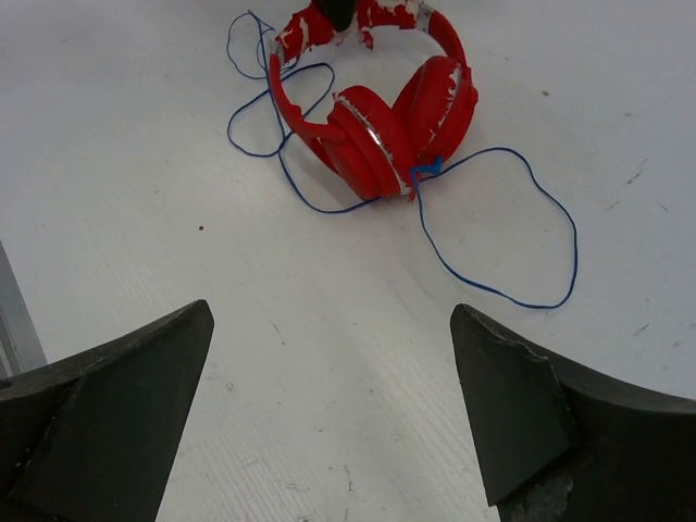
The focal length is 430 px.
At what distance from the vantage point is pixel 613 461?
0.206 feet

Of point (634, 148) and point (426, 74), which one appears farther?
point (634, 148)

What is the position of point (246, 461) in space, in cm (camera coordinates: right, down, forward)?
(-6.8, 12.9, 28.1)

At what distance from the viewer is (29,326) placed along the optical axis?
0.330 m

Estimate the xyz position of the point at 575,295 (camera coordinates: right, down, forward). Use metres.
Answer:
(0.169, 0.021, 0.315)

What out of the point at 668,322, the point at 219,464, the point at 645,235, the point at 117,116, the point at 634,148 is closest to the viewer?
the point at 219,464

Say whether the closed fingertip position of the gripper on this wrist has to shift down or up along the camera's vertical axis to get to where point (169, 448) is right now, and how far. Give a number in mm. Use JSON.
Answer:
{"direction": "down", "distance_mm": 34}

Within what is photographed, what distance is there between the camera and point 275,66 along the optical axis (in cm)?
34.4

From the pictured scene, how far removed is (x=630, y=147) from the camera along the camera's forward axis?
36.6 cm

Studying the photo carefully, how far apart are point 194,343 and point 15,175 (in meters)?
0.383

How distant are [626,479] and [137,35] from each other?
565mm

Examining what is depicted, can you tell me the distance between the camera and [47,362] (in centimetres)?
31.7

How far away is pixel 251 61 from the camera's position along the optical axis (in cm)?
43.6

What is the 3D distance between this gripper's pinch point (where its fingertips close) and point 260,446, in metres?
0.178

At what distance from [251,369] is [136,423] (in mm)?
212

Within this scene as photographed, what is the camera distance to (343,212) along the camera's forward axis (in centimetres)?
35.6

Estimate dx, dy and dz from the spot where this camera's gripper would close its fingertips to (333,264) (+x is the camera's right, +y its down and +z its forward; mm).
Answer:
(-6, -19, 188)

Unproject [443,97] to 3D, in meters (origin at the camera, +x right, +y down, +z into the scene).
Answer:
(0.066, -0.119, 0.296)

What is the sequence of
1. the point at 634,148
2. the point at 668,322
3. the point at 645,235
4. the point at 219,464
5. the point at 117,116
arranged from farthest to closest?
the point at 117,116, the point at 634,148, the point at 645,235, the point at 668,322, the point at 219,464

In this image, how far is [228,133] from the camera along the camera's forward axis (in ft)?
1.306

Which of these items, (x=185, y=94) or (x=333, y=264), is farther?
(x=185, y=94)

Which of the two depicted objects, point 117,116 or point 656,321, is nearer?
point 656,321

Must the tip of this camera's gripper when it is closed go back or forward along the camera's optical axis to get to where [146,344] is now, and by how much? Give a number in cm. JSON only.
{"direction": "back", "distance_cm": 4.6}

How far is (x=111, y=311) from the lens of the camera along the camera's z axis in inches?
13.03

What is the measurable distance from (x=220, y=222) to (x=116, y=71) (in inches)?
9.12

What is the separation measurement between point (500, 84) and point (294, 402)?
13.50 inches

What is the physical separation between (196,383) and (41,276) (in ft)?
0.959
